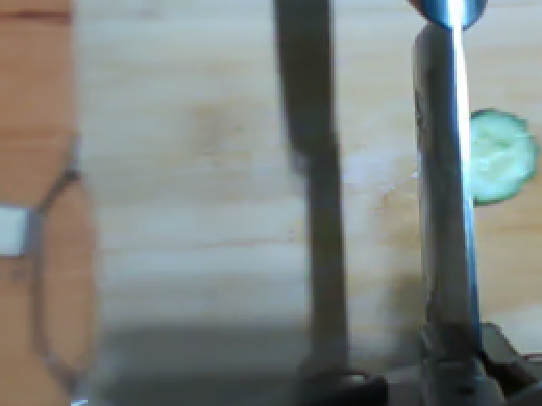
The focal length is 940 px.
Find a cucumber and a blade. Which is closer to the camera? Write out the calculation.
Cucumber: at (507, 148), depth ≈ 38.4 cm
Blade: at (438, 48), depth ≈ 19.4 cm
Depths: 19.4 < 38.4
Closer to the camera: blade
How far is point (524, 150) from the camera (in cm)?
38.4
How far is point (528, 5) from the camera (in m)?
0.404
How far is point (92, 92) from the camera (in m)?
0.388
